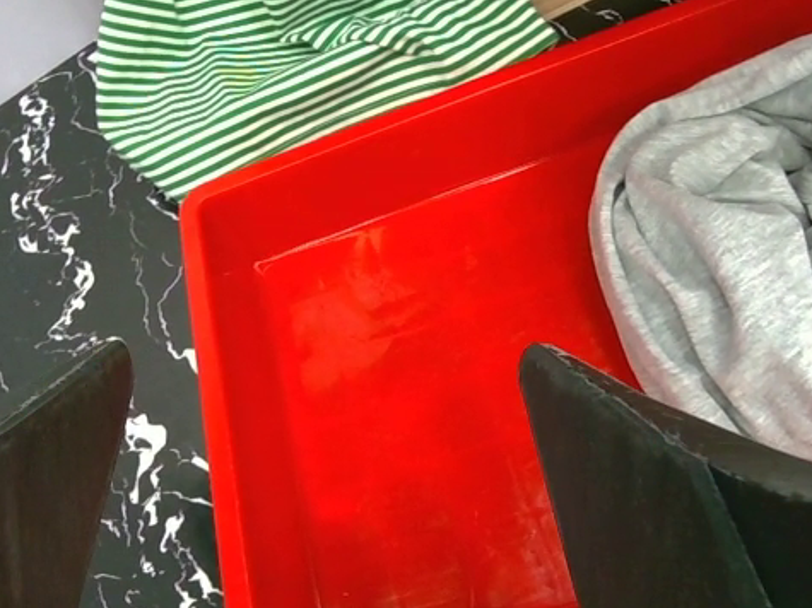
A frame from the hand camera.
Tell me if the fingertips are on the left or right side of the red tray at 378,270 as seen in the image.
Left
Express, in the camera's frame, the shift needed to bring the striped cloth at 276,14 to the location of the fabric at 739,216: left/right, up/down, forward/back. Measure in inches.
8.8 in right, 6.4 in down, 7.4 in back
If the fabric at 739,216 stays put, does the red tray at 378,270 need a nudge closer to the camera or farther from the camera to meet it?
Closer
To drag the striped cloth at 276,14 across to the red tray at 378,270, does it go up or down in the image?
Down
